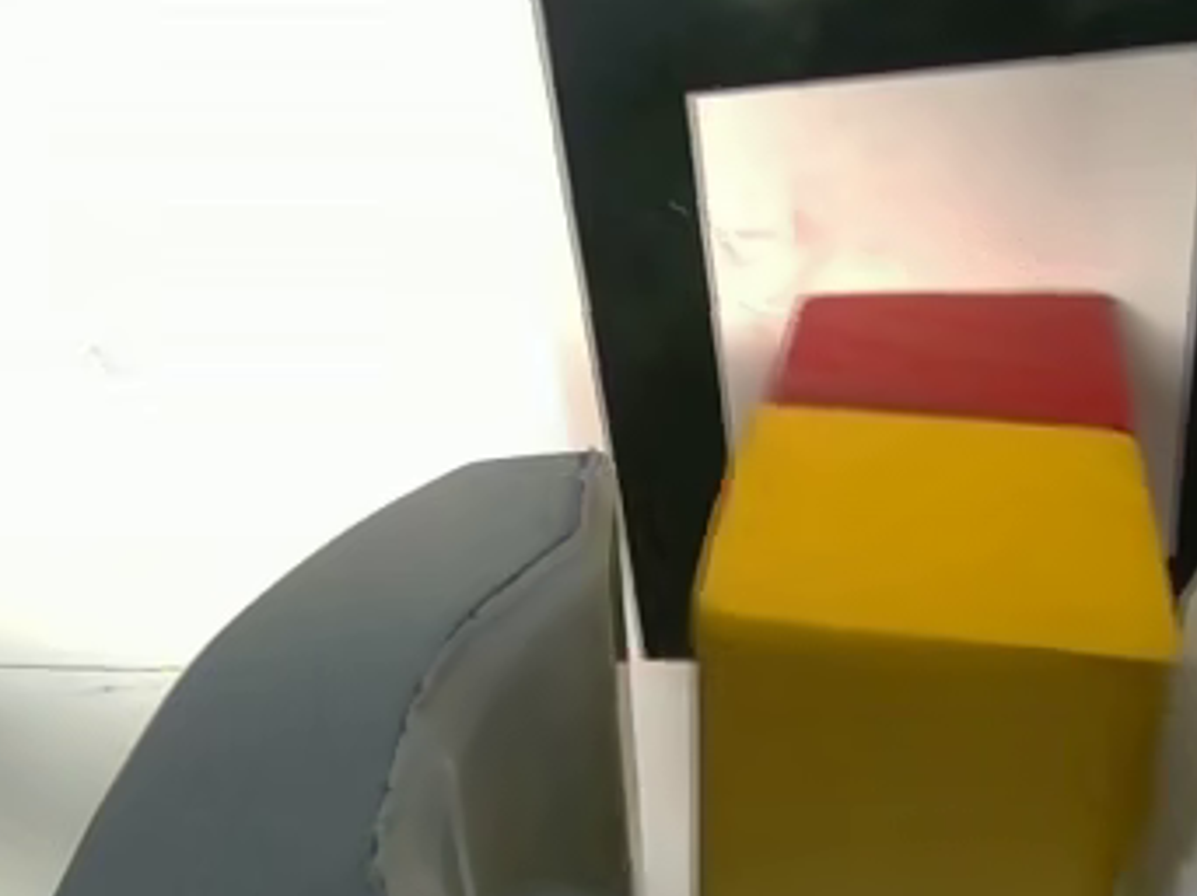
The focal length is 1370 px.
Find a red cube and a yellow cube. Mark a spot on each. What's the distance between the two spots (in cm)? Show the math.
Red cube: pixel (960, 355), depth ≈ 16.0 cm
Yellow cube: pixel (932, 684), depth ≈ 11.1 cm
Offset across the image ≈ 3.8 cm
Depth offset = 16.0 − 11.1 = 4.9 cm
Straight-line distance = √(offset across the image² + depth offset²) = √(3.8² + 4.9²) = 6.2 cm
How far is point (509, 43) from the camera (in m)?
0.173
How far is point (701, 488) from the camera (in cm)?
20.4
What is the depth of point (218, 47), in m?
0.182
